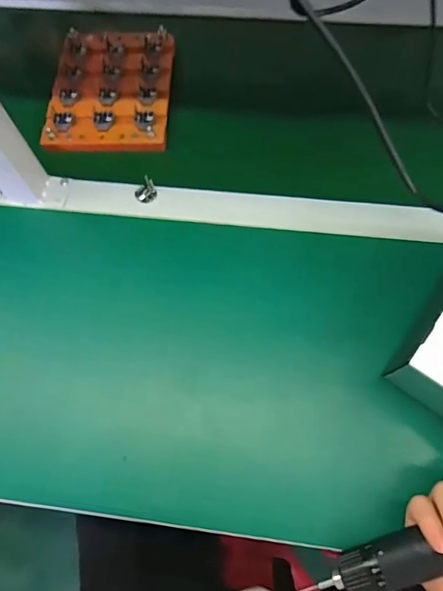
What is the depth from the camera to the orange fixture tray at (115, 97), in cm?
55.1
